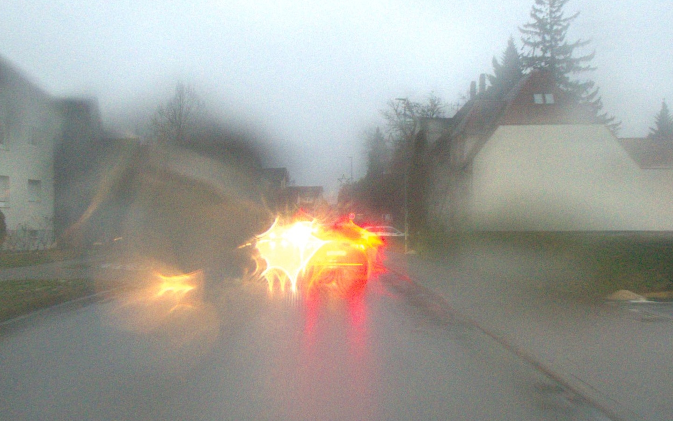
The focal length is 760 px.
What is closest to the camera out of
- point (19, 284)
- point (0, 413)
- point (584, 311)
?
point (0, 413)

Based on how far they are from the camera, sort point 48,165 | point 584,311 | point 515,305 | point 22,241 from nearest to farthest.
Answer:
point 584,311
point 515,305
point 22,241
point 48,165

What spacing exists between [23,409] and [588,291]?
1128cm

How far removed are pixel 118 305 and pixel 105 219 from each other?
5028cm

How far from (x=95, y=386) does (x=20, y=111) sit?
35.7 metres

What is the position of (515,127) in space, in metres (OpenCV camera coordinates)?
(10.05, -4.44, 42.06)

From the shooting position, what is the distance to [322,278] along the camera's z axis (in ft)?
65.3

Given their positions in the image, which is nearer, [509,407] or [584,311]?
[509,407]

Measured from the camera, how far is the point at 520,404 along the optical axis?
266 inches

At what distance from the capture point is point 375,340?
10622 mm

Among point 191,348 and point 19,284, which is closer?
point 191,348

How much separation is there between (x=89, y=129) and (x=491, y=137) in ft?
89.6

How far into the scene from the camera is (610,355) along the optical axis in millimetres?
8856

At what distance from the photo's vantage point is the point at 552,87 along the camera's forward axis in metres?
43.6

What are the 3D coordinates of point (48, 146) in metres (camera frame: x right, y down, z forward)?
(-16.02, -3.40, 43.12)

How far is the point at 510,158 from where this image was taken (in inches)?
1656

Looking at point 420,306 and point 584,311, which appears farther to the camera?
point 420,306

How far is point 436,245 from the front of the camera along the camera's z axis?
32603mm

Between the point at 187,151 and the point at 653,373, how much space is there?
4503 cm

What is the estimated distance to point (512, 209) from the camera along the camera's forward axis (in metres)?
42.0

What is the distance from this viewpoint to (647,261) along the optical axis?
14392mm

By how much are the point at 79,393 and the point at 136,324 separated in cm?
534

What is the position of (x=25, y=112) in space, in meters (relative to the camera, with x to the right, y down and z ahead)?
(-16.31, -4.88, 40.62)
